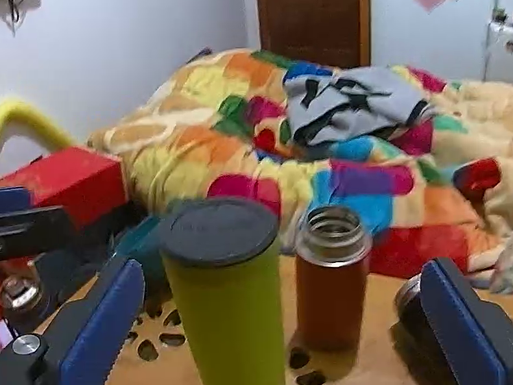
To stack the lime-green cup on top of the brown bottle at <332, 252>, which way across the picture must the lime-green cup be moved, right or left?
right

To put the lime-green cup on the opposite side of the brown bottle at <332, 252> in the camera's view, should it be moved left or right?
right

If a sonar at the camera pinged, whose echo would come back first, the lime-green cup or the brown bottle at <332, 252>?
the lime-green cup

